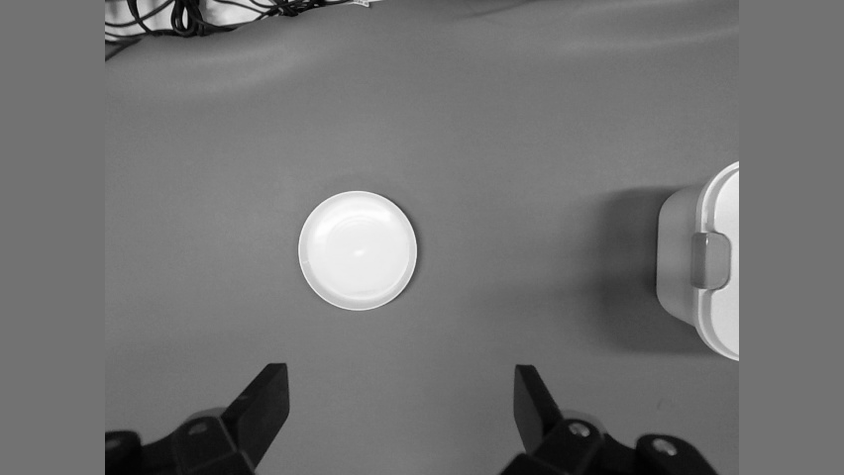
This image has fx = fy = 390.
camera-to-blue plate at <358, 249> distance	61 centimeters.
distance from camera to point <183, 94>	62 centimeters.
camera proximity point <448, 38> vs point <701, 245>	Point <701, 245>.
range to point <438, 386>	61 centimeters.
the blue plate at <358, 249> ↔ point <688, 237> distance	46 centimeters.
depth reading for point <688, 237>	48 centimeters.
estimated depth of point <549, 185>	59 centimeters.
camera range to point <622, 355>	60 centimeters.
